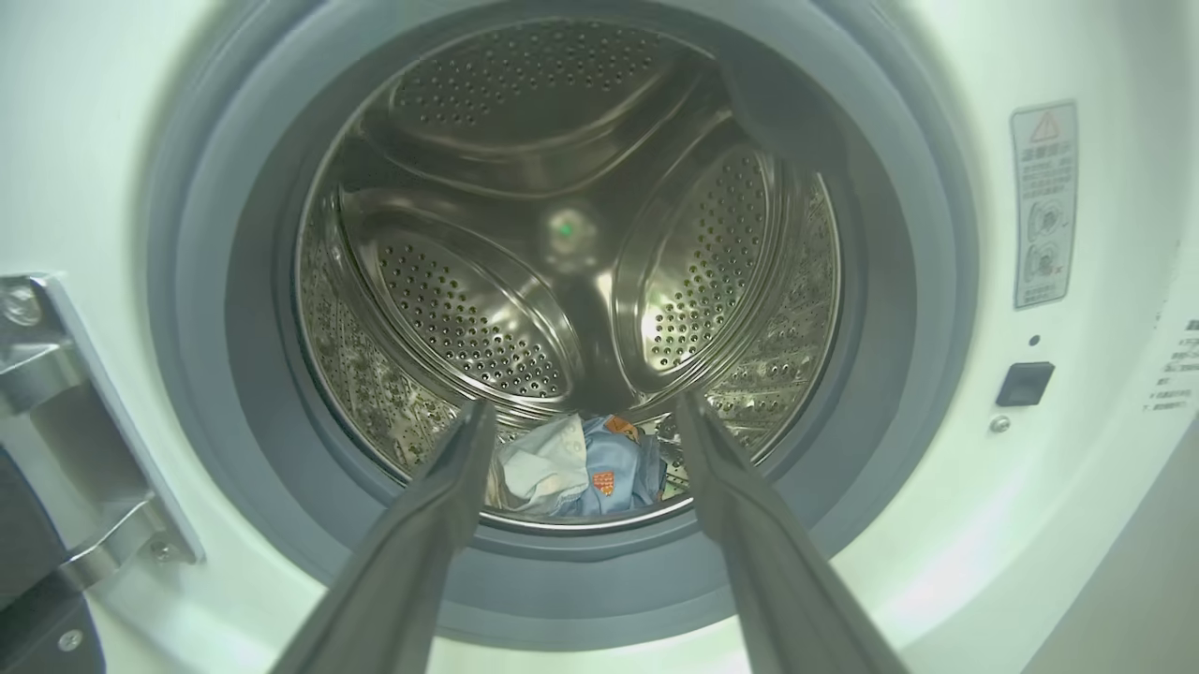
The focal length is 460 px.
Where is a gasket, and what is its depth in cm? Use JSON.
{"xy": [880, 281], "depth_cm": 19.2}
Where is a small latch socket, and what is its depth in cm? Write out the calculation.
Position in the image: (1023, 381)
Edges: (1015, 406), (1034, 362)
Apparent span = √((1034 - 1015)² + (406 - 362)²) = 48 px
Actual span ≈ 2.2 cm
Distance from the camera = focal length · actual span / apparent span = 460 · 2.2 / 48 = 21.1 cm
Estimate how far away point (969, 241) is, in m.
0.17
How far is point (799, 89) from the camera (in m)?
0.15
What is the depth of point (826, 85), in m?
0.14
